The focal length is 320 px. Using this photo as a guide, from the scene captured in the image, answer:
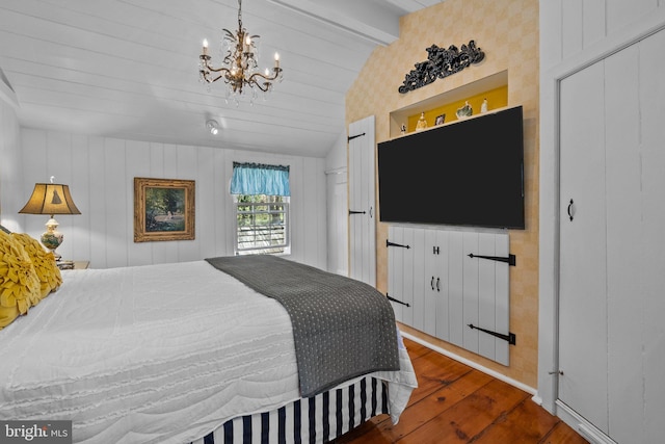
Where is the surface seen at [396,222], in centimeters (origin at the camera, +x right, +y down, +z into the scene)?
(65, 0, 326)

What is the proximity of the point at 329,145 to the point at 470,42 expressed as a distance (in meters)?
2.84

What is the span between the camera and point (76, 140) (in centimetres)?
366

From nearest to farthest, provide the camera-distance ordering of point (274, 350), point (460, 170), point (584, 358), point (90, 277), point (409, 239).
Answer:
point (274, 350), point (584, 358), point (90, 277), point (460, 170), point (409, 239)

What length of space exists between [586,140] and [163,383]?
2293 mm

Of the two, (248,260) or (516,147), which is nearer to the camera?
(516,147)

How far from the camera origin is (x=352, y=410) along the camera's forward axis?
167 cm

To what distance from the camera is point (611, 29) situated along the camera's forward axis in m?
1.56

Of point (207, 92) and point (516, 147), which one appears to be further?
point (207, 92)

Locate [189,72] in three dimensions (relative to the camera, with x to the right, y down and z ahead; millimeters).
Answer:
(-1486, -1557, 3346)

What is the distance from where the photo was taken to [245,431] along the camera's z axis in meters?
1.36

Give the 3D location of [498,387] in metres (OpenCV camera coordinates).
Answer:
(1.17, 1.16, 2.27)

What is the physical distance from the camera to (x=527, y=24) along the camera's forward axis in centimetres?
217

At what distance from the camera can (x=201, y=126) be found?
4.06 metres

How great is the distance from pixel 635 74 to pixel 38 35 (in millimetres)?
4106

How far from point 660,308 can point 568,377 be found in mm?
740

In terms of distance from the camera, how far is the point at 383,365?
1.63 metres

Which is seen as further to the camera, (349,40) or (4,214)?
(349,40)

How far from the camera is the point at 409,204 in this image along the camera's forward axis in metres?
3.07

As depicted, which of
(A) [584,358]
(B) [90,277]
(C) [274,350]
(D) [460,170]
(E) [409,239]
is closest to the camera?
(C) [274,350]

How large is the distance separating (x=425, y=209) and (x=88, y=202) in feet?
12.3

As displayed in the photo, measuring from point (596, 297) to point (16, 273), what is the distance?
8.79 feet

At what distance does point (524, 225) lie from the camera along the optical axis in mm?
2197
